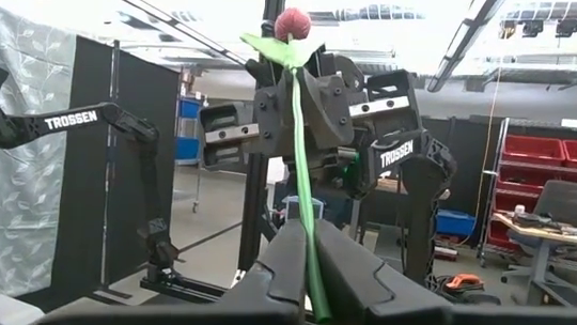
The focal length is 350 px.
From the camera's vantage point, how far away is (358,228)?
9.610ft

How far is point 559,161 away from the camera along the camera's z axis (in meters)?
3.886

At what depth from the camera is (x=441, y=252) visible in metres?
4.030

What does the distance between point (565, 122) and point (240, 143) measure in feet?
17.004

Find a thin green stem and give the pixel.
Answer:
(306, 207)

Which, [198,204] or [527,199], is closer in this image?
[527,199]

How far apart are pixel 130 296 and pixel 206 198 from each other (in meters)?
3.061

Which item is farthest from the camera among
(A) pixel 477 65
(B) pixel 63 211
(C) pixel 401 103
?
(A) pixel 477 65

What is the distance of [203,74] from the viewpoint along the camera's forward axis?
16.412ft

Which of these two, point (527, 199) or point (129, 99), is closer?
point (129, 99)

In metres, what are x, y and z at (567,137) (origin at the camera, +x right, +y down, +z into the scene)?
(3.208, -0.285, 4.073)

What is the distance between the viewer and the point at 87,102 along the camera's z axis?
218.8 centimetres

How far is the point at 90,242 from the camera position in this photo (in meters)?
2.336

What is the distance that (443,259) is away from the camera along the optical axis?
3982 mm

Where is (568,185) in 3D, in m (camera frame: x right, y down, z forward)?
(2.694, 0.224, 3.390)

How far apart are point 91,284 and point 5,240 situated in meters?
0.772

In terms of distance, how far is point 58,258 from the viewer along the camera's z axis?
2100 mm

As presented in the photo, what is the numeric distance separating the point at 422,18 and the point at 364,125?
13.746ft

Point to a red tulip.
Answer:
(293, 22)
